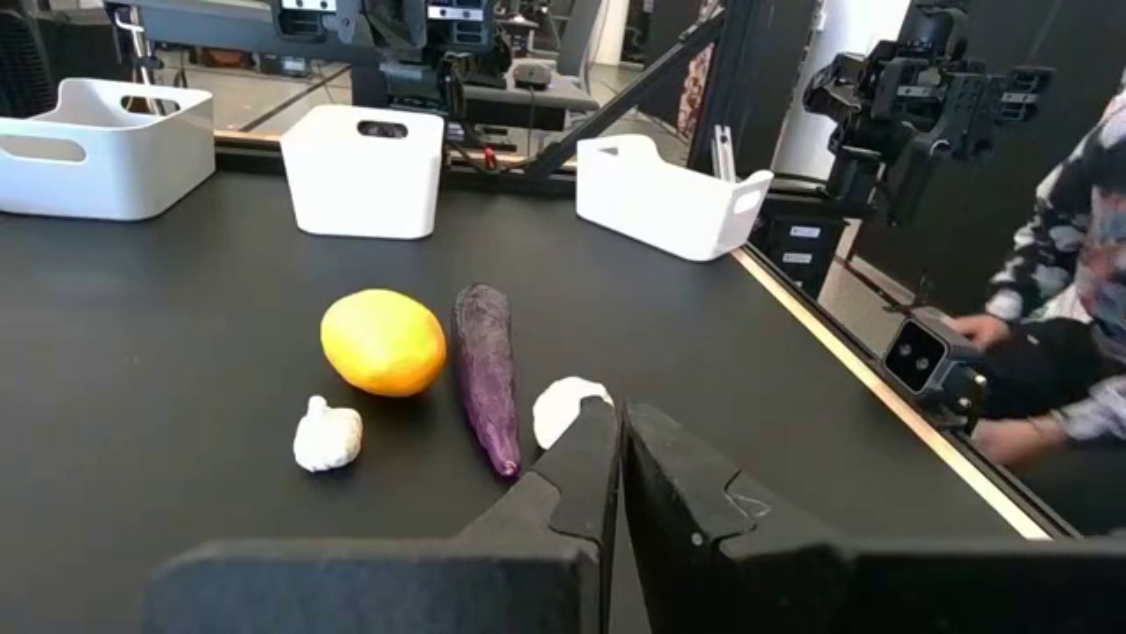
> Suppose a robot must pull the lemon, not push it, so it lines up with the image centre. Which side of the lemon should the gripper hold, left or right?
right
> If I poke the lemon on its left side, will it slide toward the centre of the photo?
yes
